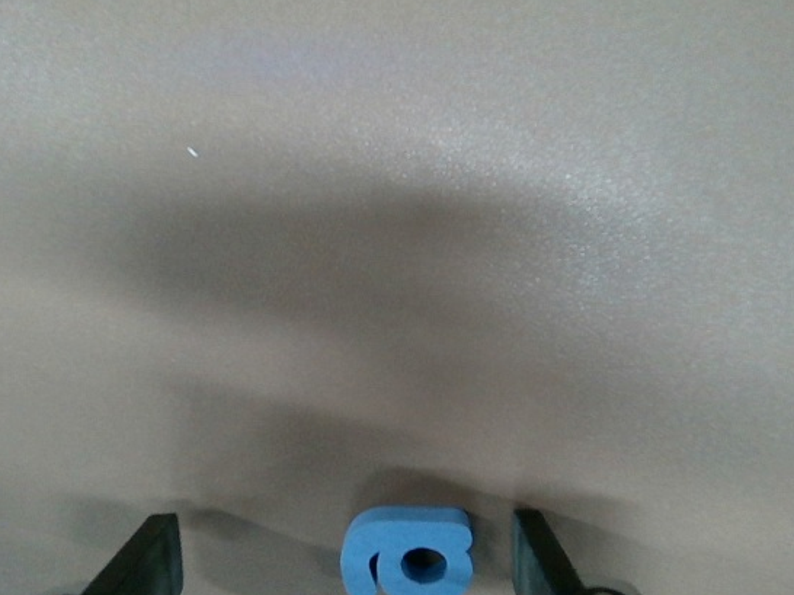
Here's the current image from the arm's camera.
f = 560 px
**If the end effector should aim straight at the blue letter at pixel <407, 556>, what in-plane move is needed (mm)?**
17 millimeters to the right, 2 millimeters down

